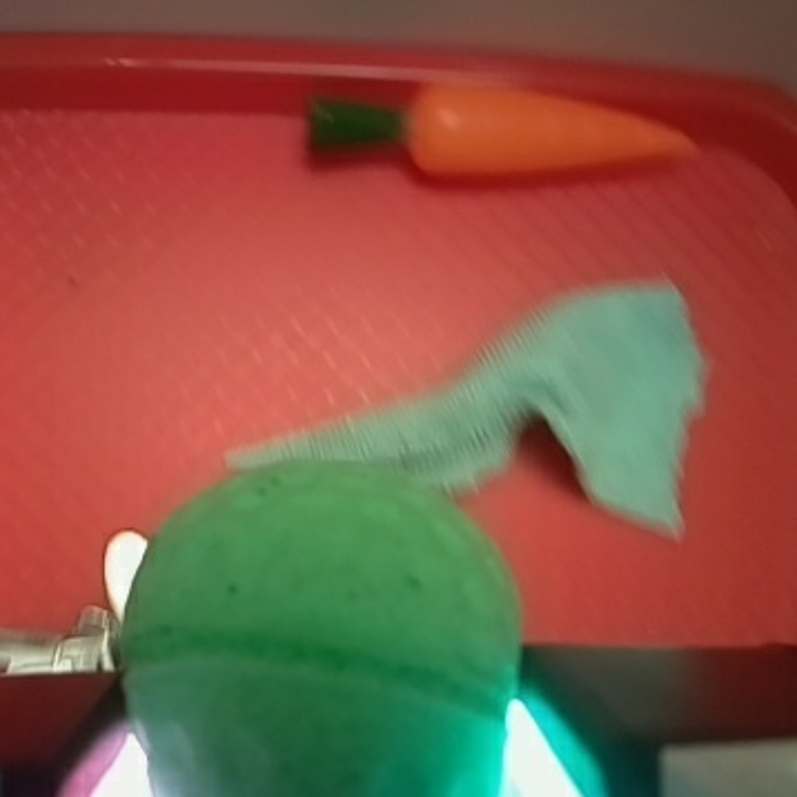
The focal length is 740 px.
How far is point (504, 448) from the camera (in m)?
0.245
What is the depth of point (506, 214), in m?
0.255
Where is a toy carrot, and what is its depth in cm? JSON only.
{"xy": [455, 130], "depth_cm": 23.7}
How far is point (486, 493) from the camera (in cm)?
25.1
